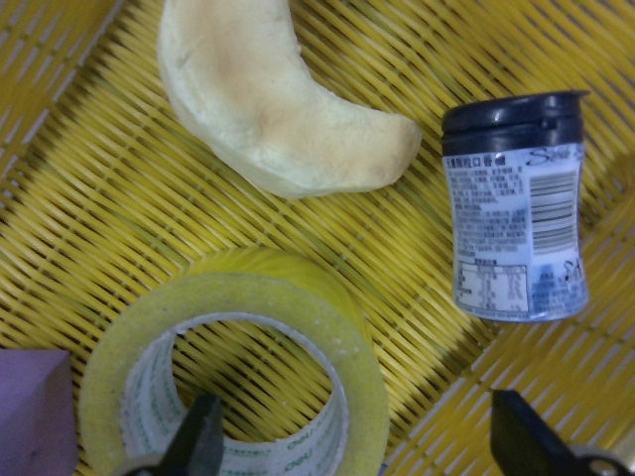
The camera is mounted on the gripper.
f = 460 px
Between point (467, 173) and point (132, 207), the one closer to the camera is point (467, 173).
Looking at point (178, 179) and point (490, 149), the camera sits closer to point (490, 149).
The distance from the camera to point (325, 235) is 8.1 inches.
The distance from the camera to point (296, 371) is 8.5 inches.
